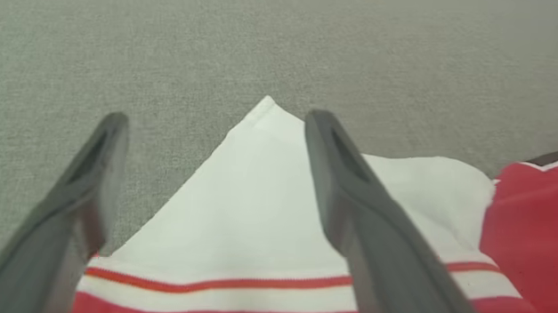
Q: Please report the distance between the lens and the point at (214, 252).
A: The camera is separated from the point at (214, 252) by 17.8 cm.
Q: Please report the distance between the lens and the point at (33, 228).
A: The camera is separated from the point at (33, 228) by 7.2 cm.
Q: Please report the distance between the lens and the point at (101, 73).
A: The camera is separated from the point at (101, 73) by 25.7 cm.
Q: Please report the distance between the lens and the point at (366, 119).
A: The camera is separated from the point at (366, 119) by 26.0 cm.
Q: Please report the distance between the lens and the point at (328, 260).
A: The camera is separated from the point at (328, 260) by 17.5 cm.
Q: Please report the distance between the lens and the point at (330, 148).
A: The camera is separated from the point at (330, 148) by 9.6 cm.
